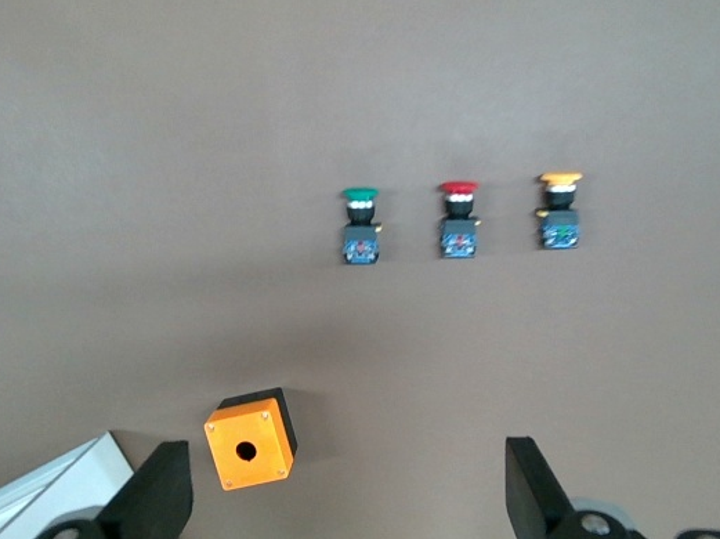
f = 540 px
> How far from the camera would you say the spot at pixel (6,510) is?
0.562 m.
> Say how far the spot at pixel (178,409) is from the spot at pixel (10,306).
0.222 m.
> How far into the scene is the spot at pixel (178,409), counting from the camera?
0.626 m.
> Measure the straight-line distance from the spot at pixel (160,176) to the spot at pixel (610,377).
0.542 m.
> what depth is the spot at pixel (3,7) at
0.559 m.
